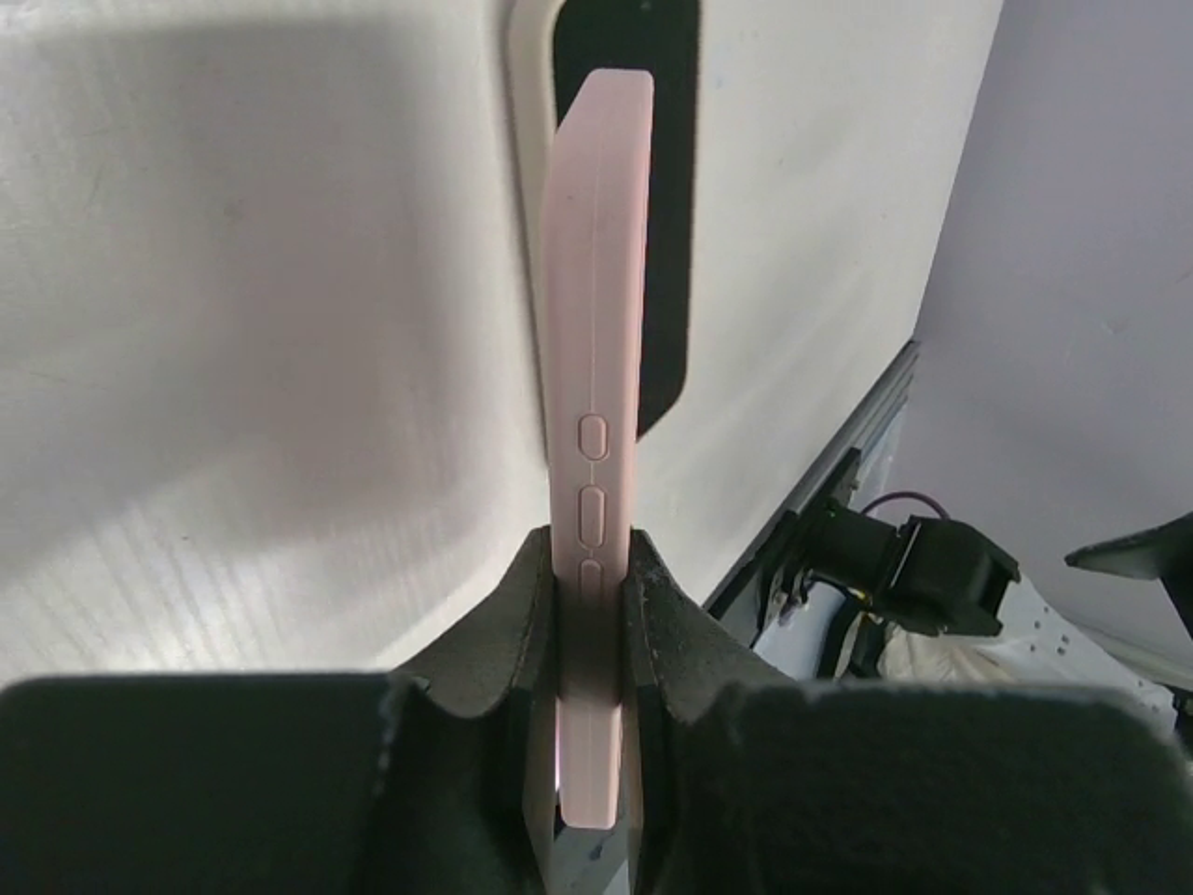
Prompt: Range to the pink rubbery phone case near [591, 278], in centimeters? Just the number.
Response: 8.7

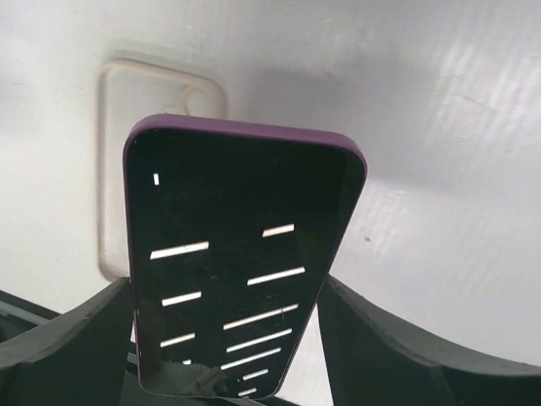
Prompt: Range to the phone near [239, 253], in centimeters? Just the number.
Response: 13.2

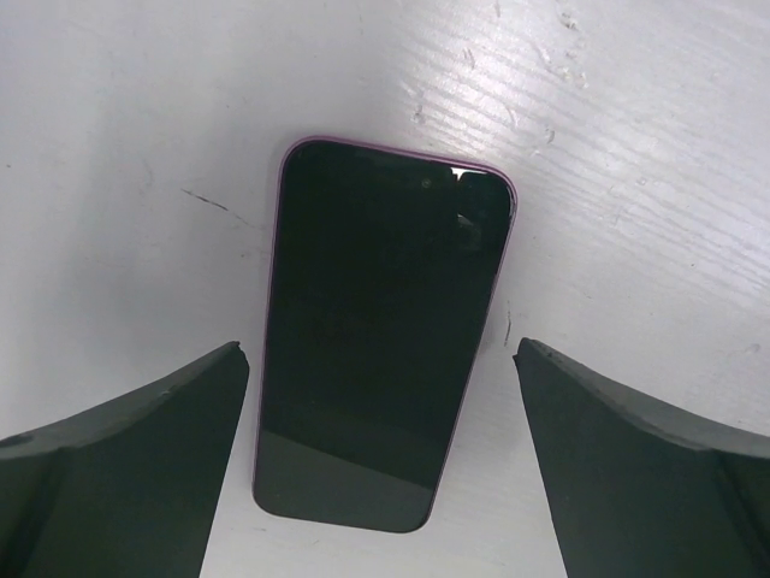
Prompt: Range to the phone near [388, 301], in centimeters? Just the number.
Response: 15.6

